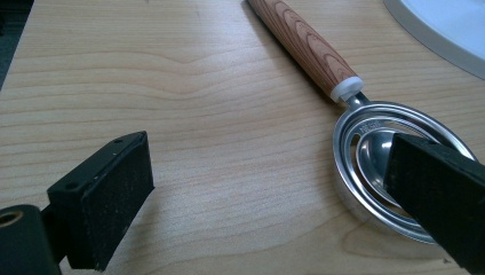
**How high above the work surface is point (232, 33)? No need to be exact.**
It's 0 millimetres up.

